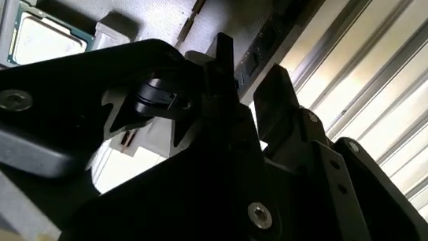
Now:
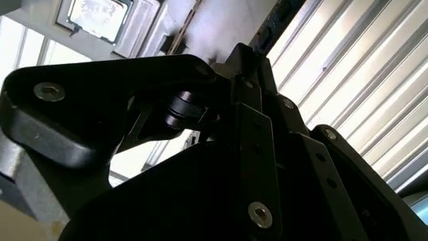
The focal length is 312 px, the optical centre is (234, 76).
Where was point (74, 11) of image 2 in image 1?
[16, 49]
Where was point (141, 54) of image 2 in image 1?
hidden
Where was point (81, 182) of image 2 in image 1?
on the gripper
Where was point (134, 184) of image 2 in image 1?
on the gripper
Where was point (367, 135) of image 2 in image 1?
hidden
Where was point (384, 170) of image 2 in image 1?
hidden
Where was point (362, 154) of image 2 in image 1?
hidden
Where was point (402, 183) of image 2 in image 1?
out of view
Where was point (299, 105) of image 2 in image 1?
hidden
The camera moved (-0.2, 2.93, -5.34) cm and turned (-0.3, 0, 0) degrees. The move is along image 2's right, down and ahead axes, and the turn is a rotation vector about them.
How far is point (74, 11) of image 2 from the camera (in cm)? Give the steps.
Same point in image 1: (16, 49)
Lens distortion: small
Without the rotation = (16, 49) rotated by (0.3, 0, 0) degrees = (16, 47)
Parallax in x = 16 - 74 = -58 px
Pixels from centre = 16 - 234 = -218 px
Depth = (focal length * move right - pixels from centre * move ahead) / parallax = (312 * (-0.2) - (-218) * (-5.34)) / (-58) = (-62.4 - 1164.12) / (-58) = -1226.52 / (-58) = 21.1 cm
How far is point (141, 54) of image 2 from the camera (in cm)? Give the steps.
Same point in image 1: hidden, so can't triangulate
Estimated depth ≈ 22.9 cm
